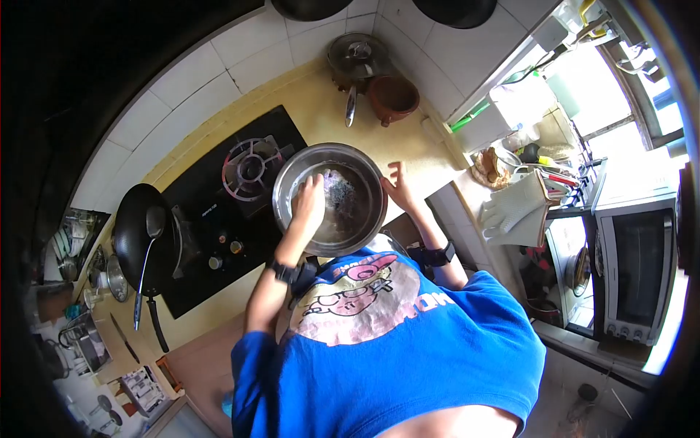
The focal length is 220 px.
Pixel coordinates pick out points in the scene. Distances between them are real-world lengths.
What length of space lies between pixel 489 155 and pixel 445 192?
9.83 inches

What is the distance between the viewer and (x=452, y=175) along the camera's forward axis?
0.689 meters

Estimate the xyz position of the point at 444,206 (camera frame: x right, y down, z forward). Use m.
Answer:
(0.408, -0.060, 0.956)

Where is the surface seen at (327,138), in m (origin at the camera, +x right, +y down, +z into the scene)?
(-0.081, -0.249, 0.654)

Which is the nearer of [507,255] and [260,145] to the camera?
[260,145]

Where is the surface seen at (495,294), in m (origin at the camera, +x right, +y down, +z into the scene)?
(0.193, 0.102, 0.249)

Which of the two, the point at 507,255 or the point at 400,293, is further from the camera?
the point at 507,255

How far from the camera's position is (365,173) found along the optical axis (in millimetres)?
598

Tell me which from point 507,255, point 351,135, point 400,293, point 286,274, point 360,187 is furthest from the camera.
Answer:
point 507,255

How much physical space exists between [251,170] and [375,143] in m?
0.383

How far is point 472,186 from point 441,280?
20.30 inches

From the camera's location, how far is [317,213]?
17.34 inches

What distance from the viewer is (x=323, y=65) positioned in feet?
2.116

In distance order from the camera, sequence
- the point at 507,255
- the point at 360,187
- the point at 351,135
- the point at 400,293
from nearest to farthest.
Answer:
the point at 400,293, the point at 360,187, the point at 351,135, the point at 507,255

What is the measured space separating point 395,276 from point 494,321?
0.166 meters

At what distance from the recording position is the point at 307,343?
22.8cm

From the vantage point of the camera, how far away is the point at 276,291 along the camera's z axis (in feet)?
1.204

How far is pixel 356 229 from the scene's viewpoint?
0.599 m

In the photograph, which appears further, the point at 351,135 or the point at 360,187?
the point at 351,135

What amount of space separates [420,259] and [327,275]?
200 millimetres

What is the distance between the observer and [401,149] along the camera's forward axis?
0.684 metres

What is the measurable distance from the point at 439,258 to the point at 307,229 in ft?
0.881

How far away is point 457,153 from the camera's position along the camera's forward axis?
2.207ft
